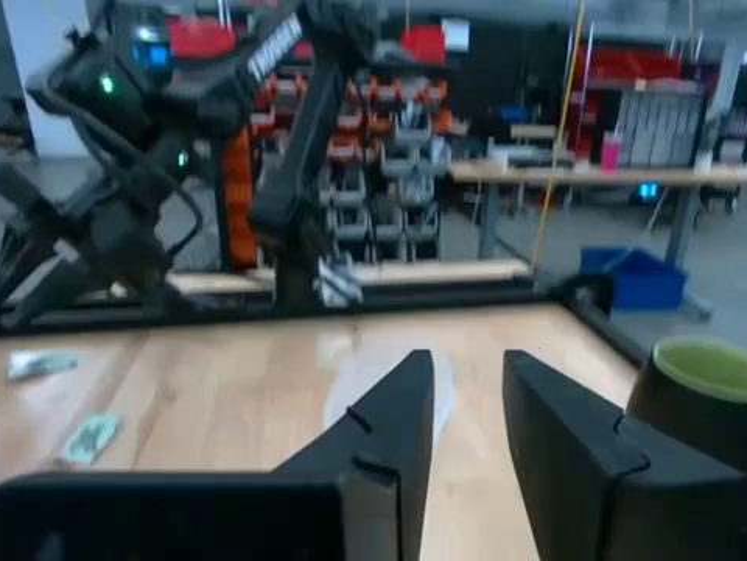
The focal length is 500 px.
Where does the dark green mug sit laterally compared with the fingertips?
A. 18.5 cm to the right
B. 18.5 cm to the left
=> A
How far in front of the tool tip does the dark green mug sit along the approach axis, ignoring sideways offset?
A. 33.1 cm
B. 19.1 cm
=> B
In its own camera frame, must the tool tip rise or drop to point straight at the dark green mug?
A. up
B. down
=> B
